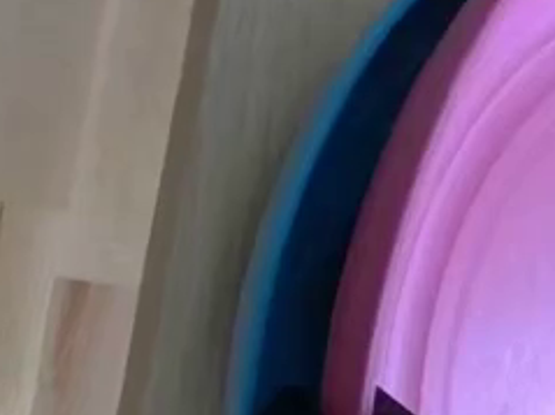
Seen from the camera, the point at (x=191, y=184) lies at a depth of 134 mm.
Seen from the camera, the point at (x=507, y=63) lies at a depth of 134 mm.
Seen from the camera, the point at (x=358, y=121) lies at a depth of 117 mm.
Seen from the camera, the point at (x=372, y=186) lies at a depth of 110 mm.
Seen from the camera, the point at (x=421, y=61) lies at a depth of 121 mm.
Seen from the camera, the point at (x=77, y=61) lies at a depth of 273 mm.
